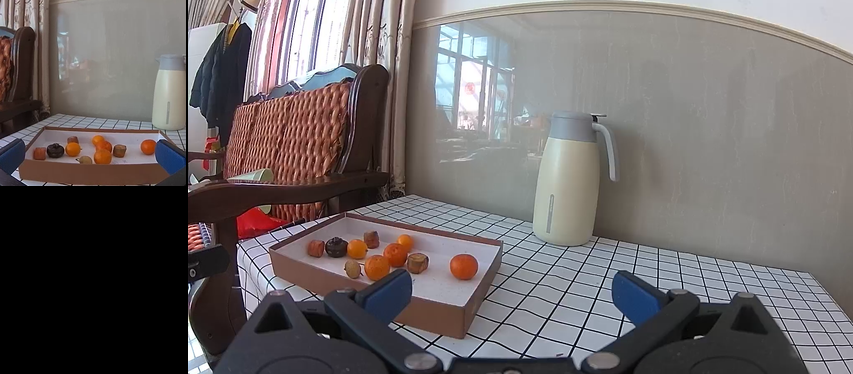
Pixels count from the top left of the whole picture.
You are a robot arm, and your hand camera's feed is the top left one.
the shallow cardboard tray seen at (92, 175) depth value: 0.34 meters
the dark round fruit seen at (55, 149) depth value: 0.44 meters
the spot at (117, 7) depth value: 0.82 meters
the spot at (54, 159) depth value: 0.44 meters
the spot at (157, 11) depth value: 0.77 meters
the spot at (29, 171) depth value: 0.34 meters
